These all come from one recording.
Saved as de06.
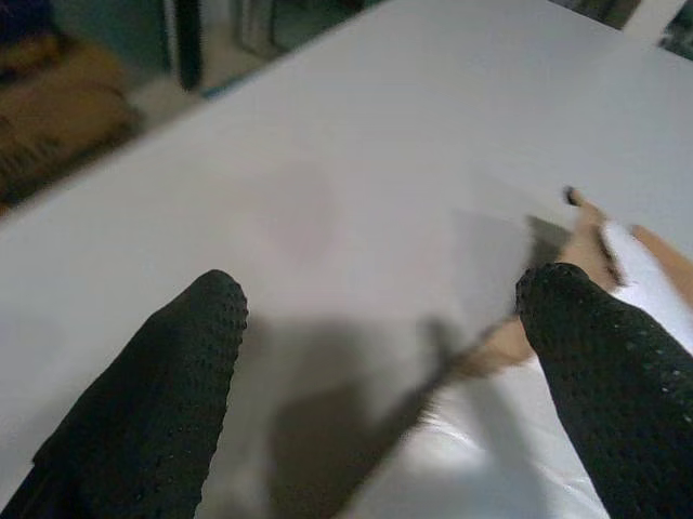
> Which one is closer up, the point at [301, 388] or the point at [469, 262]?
the point at [301, 388]
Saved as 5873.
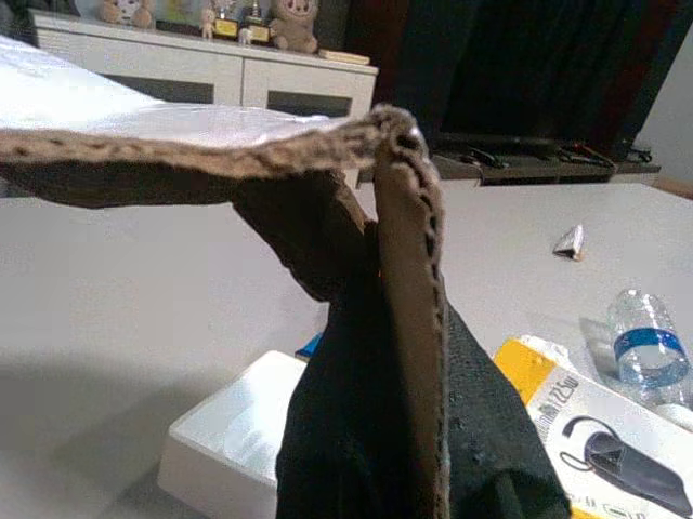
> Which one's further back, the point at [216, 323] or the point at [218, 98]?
the point at [218, 98]
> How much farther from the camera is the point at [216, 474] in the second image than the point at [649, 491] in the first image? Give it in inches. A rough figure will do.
6 inches
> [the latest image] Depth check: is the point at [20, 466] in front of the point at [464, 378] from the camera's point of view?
no
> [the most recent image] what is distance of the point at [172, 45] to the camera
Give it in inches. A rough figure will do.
approx. 32 inches
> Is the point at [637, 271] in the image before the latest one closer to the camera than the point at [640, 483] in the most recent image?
yes
